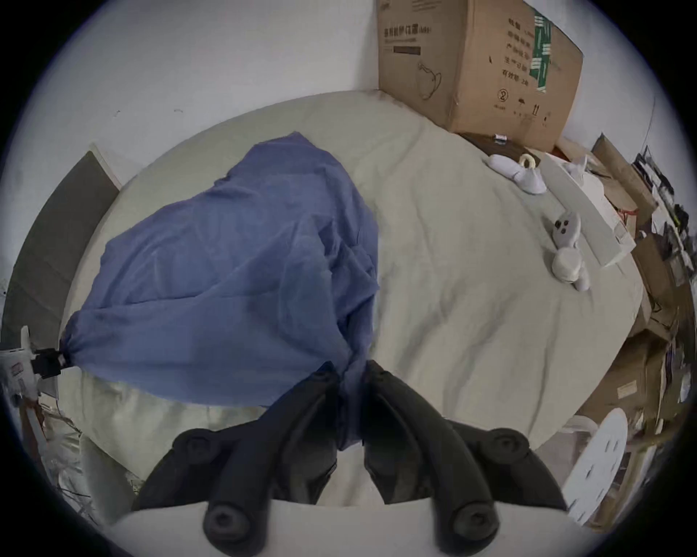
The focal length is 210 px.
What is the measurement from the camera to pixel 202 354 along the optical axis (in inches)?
6.25

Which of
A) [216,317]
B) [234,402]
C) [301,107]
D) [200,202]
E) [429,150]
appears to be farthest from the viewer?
[301,107]

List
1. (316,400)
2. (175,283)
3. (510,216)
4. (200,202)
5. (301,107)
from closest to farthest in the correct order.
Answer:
(316,400) → (175,283) → (510,216) → (200,202) → (301,107)

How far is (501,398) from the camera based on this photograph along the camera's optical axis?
13.6 cm

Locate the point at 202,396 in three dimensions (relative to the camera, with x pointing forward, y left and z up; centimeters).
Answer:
(14.2, 13.8, -11.2)

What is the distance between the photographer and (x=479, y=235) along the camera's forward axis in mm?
225

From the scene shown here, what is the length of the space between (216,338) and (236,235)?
13.5 centimetres

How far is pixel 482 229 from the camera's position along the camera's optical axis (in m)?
0.229

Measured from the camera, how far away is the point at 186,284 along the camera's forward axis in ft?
0.666

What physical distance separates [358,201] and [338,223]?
0.144ft

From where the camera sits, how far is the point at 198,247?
23.2 centimetres

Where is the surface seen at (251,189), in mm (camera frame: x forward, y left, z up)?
(272, 146, 136)

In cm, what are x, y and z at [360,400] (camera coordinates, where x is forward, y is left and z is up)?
(8.4, -0.6, -5.6)

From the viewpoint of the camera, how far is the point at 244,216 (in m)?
0.252

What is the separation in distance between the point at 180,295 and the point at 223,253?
0.076 meters

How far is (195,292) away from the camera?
7.70 inches

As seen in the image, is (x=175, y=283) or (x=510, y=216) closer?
(x=175, y=283)

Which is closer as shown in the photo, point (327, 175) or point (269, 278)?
point (269, 278)

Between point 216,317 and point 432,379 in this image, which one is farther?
point 216,317

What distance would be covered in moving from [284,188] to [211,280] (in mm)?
162

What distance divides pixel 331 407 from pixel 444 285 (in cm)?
16.5

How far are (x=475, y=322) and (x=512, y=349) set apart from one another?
0.053m

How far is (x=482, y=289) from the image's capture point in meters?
0.190
